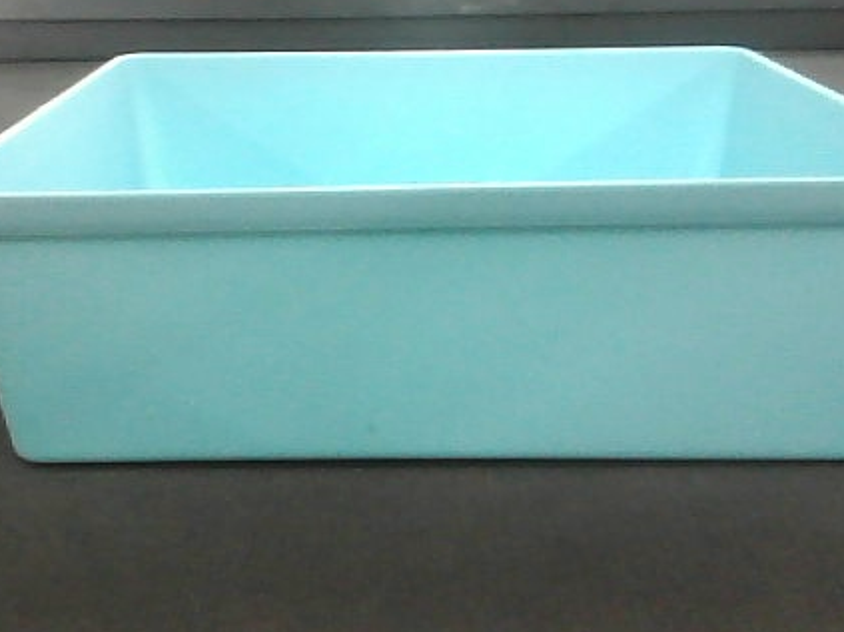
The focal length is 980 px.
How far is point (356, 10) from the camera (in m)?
1.032
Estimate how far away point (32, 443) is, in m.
0.334
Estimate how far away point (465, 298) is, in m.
0.307
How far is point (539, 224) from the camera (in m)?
0.293
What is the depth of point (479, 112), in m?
0.510
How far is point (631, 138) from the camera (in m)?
0.513
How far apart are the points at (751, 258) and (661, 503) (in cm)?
8.2
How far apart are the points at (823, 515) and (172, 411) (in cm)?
20.9
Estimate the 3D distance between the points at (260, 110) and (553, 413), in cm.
26.7
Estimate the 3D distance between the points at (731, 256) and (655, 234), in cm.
2.5
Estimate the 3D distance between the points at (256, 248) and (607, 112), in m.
0.274
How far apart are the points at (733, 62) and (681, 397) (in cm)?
25.2
